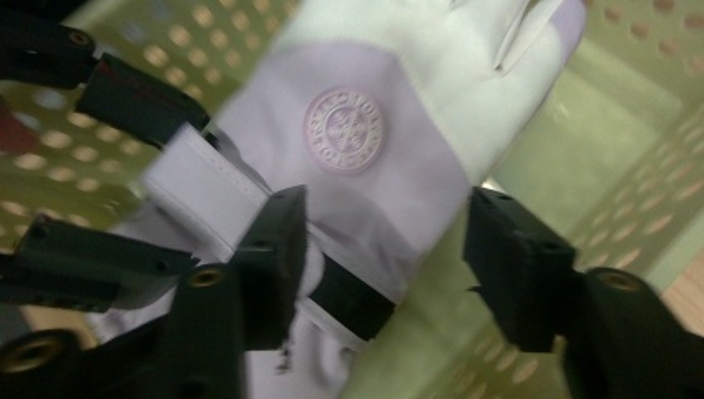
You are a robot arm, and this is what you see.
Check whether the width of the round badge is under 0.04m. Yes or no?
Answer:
yes
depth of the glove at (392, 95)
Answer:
approx. 0.124m
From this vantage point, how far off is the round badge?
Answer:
approx. 0.122m
